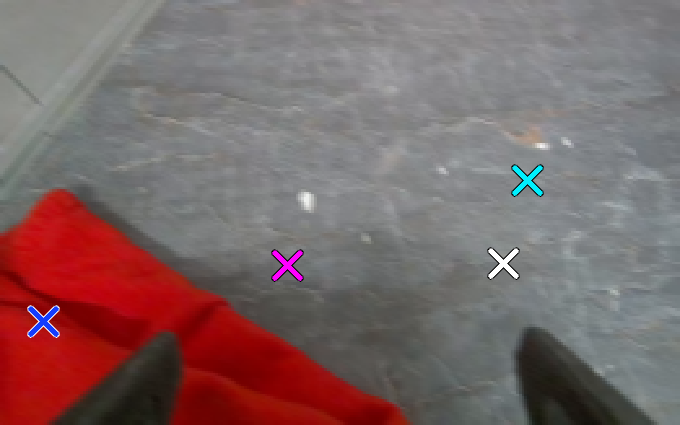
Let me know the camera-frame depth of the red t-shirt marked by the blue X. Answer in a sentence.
The estimated depth of the red t-shirt marked by the blue X from the camera is 13 cm.

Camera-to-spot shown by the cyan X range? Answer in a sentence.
The range from the camera to the spot shown by the cyan X is 17 cm.

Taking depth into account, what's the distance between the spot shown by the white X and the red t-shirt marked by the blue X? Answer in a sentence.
The distance from the spot shown by the white X to the red t-shirt marked by the blue X is 18 cm.

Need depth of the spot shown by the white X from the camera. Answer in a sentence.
Along the camera's viewing axis, the spot shown by the white X is 15 cm out.

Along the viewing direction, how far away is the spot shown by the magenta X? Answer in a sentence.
The distance from the camera to the spot shown by the magenta X is 16 cm.

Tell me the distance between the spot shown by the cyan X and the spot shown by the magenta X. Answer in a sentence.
The real-world distance between the spot shown by the cyan X and the spot shown by the magenta X is approximately 12 cm.

